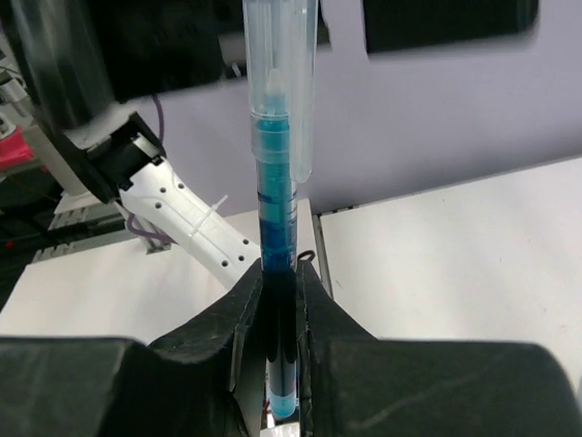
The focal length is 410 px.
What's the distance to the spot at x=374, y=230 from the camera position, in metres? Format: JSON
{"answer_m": 0.670}
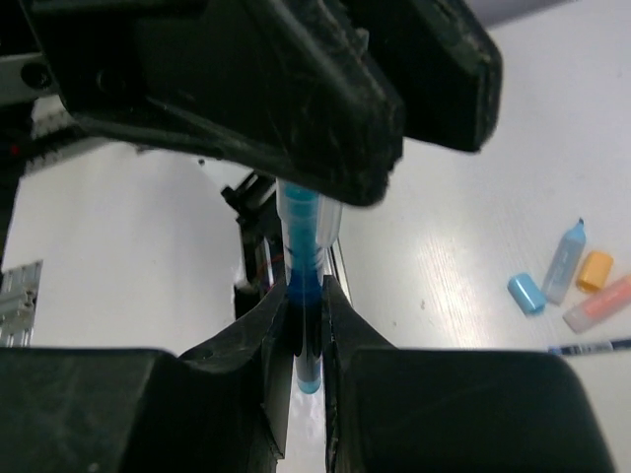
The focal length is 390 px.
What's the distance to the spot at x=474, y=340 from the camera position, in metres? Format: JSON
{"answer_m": 0.430}
